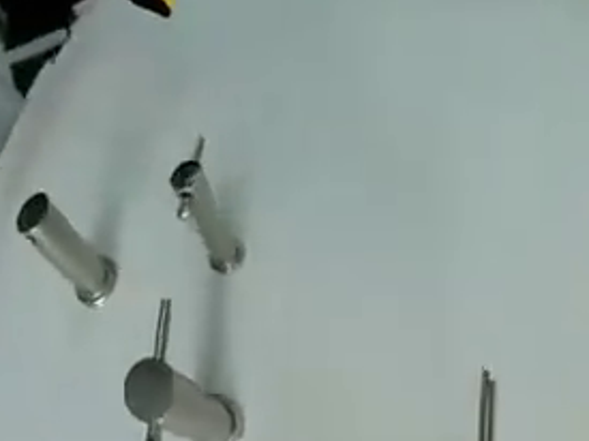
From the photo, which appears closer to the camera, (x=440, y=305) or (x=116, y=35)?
(x=440, y=305)

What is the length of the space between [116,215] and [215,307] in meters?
0.09

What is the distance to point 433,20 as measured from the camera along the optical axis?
317mm

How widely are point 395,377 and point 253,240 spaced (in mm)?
94

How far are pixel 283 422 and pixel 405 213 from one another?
11.5 cm

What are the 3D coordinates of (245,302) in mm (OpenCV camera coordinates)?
(-23, 36, 206)

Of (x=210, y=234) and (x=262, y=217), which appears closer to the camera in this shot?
(x=210, y=234)

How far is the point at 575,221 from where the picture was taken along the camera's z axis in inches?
8.03

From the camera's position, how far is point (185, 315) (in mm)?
207

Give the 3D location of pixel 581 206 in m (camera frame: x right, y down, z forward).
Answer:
(0.152, -0.011, 0.208)

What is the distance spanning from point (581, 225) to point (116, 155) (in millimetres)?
278

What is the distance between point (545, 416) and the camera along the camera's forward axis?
0.506 ft

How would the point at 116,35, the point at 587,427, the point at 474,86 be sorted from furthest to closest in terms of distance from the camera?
1. the point at 116,35
2. the point at 474,86
3. the point at 587,427

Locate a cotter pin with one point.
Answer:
(487, 422)

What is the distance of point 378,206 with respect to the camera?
22.4cm

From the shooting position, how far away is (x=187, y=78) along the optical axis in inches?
12.11

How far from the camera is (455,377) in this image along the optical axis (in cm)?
17.1

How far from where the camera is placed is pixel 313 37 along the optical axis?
0.31 meters
